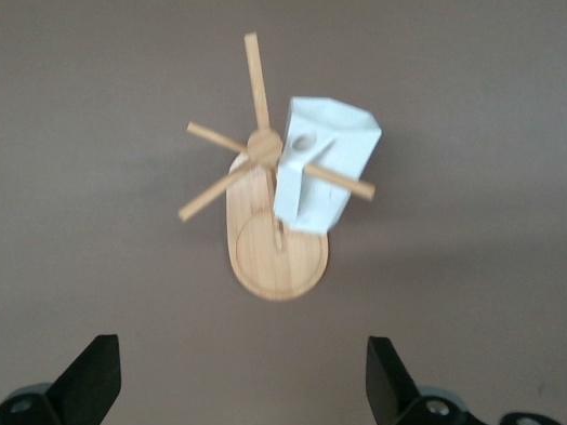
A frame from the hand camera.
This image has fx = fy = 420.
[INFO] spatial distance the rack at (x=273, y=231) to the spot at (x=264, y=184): 67 millimeters
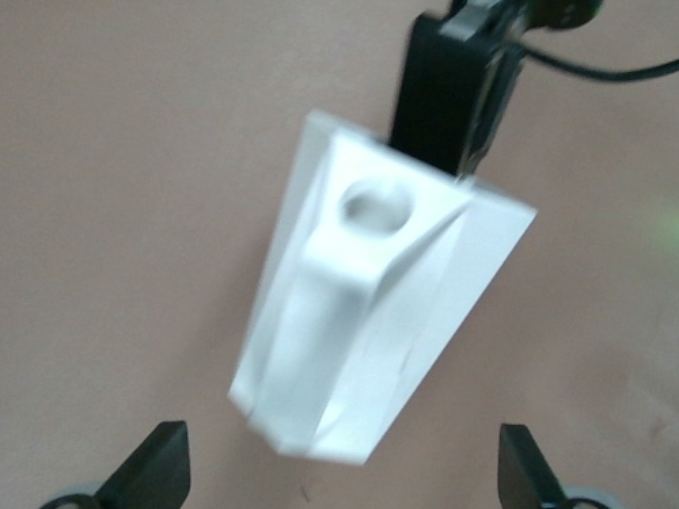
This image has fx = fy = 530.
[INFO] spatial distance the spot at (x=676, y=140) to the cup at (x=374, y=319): 663 millimeters
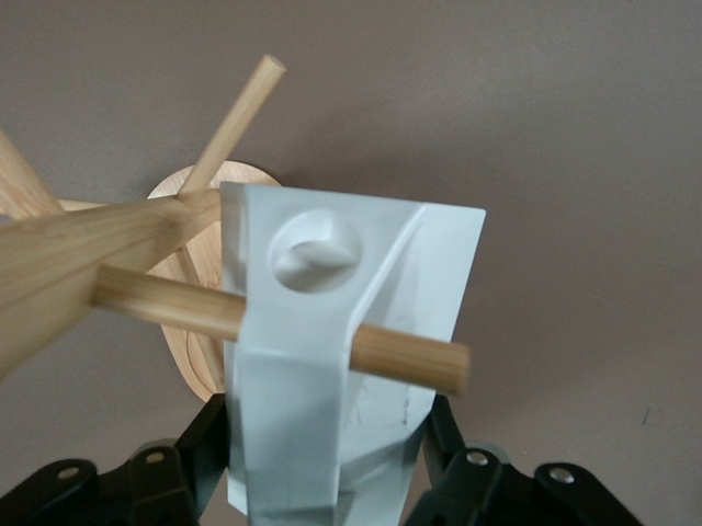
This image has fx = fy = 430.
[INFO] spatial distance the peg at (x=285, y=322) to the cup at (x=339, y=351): 13 millimeters
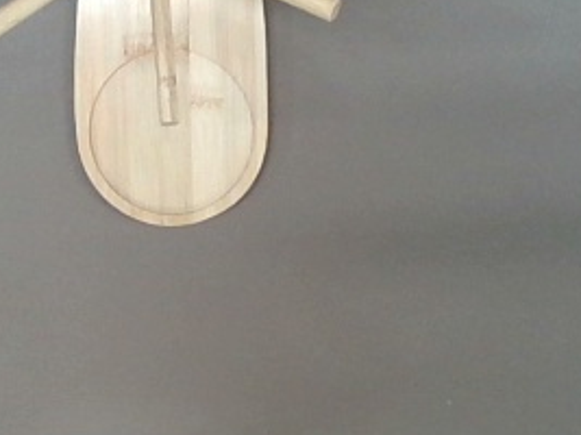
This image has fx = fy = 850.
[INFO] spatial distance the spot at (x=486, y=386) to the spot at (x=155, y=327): 259 millimeters
